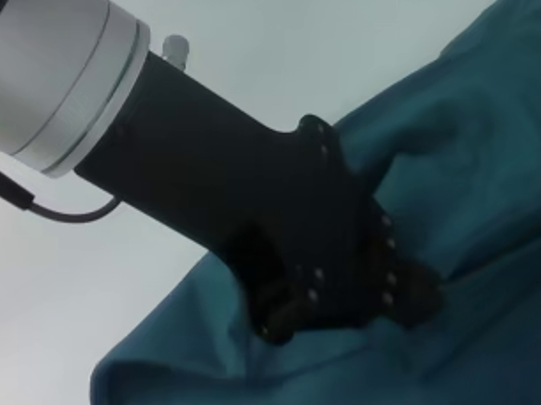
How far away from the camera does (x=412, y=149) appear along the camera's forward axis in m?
0.467

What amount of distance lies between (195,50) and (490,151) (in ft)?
0.612

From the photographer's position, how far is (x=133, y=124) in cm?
32.7

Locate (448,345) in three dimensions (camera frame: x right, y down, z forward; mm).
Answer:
(68, 55, 413)

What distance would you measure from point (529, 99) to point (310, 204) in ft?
0.511

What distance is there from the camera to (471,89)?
0.478 meters

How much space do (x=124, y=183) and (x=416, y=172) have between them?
164 millimetres

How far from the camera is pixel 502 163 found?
1.481 feet

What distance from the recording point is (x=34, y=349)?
48.9cm

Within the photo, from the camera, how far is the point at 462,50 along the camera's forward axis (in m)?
0.493

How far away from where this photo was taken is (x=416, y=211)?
1.479 ft

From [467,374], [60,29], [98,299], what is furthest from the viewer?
[98,299]

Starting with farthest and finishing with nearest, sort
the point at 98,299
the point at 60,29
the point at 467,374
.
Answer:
the point at 98,299 → the point at 467,374 → the point at 60,29

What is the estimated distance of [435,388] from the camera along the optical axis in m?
0.405

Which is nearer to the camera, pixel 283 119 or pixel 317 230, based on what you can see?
pixel 317 230

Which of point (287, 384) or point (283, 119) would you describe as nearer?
point (287, 384)

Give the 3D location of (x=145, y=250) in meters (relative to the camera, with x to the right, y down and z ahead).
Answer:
(-0.057, 0.022, 0.501)

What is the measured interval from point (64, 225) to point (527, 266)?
0.227m

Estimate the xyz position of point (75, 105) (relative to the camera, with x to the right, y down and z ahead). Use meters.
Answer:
(-0.057, -0.028, 0.316)

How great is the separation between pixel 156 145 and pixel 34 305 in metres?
0.196

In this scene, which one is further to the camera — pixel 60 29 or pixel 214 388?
pixel 214 388

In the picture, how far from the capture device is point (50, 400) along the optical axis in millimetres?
470

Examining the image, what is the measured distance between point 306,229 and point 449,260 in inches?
3.86
